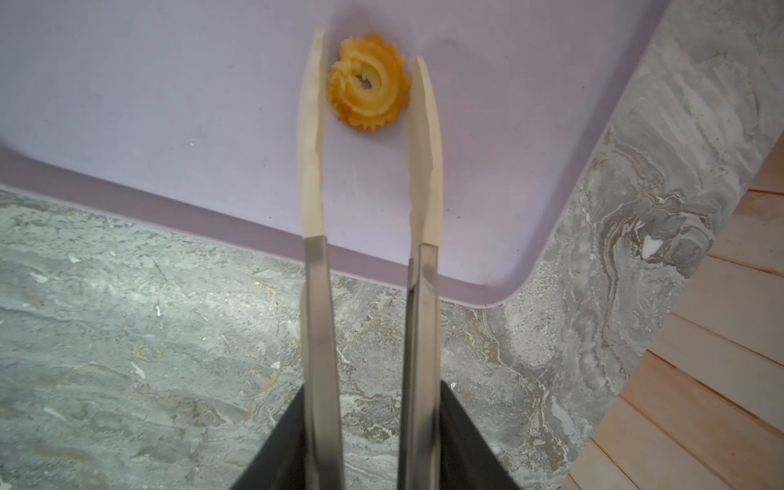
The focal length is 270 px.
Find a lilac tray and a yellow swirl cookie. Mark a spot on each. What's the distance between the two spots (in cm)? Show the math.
Lilac tray: at (151, 92), depth ≈ 12.3 cm
Yellow swirl cookie: at (368, 82), depth ≈ 13.4 cm
Difference in the image plane ≈ 9.8 cm
Depth difference = 13.4 − 12.3 = 1.1 cm
Distance = √(difference in the image plane² + depth difference²) = √(9.8² + 1.1²) = 9.9 cm
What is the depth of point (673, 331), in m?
0.304
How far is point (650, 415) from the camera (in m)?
0.311
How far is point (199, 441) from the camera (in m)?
0.190
